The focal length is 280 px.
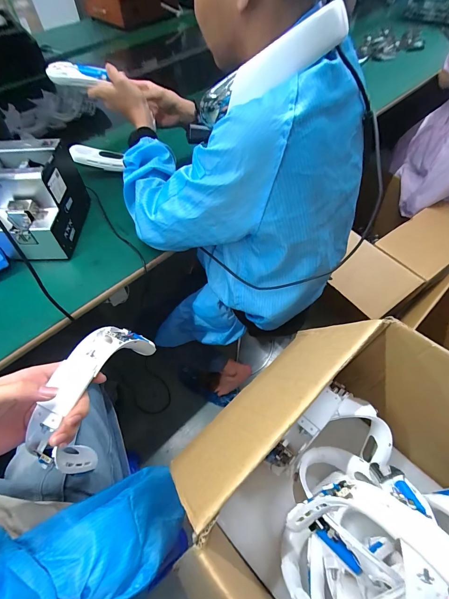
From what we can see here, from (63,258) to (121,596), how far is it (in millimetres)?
563

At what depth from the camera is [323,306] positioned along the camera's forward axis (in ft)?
3.619

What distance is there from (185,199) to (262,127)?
0.145 metres

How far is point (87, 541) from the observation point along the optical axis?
372 mm

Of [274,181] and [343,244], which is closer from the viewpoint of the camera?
[274,181]

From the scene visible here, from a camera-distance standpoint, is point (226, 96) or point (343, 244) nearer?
point (226, 96)

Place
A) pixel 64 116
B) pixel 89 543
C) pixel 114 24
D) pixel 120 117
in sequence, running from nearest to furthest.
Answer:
pixel 89 543 → pixel 64 116 → pixel 120 117 → pixel 114 24

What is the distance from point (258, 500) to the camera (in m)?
0.557

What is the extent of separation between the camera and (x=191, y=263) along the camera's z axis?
2.615 ft

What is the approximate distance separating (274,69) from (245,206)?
0.598 feet

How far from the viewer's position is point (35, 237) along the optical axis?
0.501 metres

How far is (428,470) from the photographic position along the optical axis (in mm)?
584

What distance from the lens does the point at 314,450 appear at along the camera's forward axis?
54.1 cm

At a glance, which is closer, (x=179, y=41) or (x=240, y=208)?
(x=240, y=208)

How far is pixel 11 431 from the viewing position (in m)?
0.288

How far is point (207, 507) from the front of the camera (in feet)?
1.004

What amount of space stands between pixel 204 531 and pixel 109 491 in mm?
254

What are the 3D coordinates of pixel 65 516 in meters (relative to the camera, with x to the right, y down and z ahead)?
(-0.238, 0.324, 0.384)

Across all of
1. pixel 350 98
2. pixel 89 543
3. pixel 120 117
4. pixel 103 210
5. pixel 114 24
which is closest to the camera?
pixel 89 543

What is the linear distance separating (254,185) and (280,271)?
0.571 ft

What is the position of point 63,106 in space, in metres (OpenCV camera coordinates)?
(-0.487, -0.575, 0.843)

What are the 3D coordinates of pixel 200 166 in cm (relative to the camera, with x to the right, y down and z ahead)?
(-3.9, -19.5, 42.7)

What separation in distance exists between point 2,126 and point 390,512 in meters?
0.864
